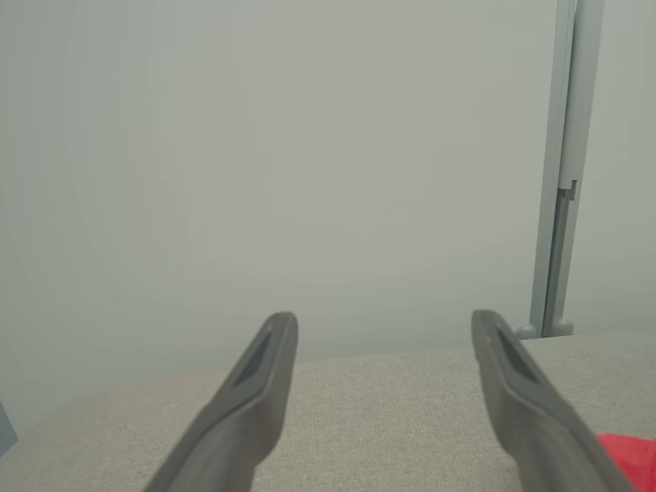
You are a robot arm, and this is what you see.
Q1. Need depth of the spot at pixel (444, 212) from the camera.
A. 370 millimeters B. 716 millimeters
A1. B.

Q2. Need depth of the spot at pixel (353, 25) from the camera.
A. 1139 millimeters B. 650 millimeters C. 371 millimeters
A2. B.

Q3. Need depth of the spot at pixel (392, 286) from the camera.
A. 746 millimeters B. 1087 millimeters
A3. A.

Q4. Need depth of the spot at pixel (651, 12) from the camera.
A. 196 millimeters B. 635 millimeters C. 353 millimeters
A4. B.

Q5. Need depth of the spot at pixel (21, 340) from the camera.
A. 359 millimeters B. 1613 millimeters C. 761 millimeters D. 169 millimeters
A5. C.

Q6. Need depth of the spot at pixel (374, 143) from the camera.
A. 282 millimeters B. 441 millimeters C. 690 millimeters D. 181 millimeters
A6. C.

